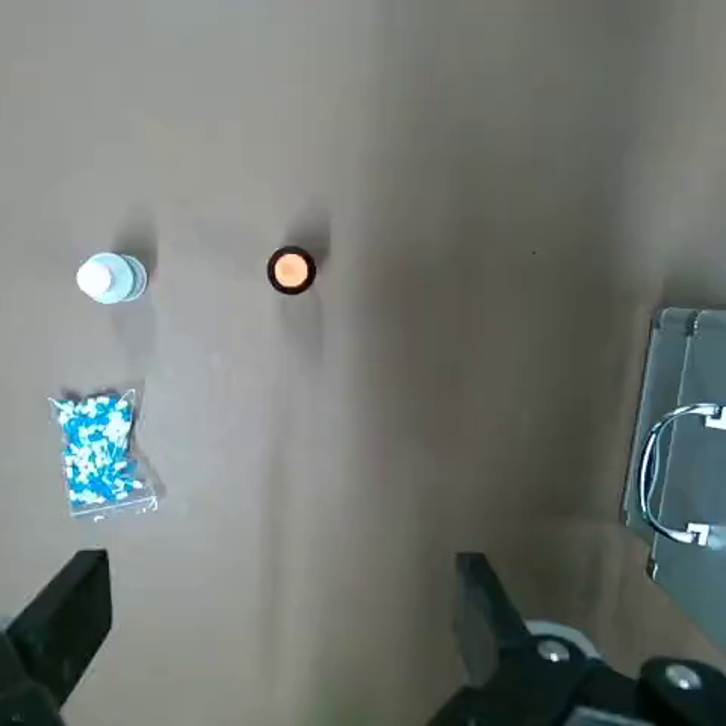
1. How far in the gripper's pointing direction does the curved metal handle lie beyond the fingertips?
[A] 1393 mm
[B] 640 mm
[C] 3030 mm
[D] 294 mm
[D]
2. What's the lateral misalignment of the curved metal handle relative to the jaws?
[A] left 302 mm
[B] right 302 mm
[B]
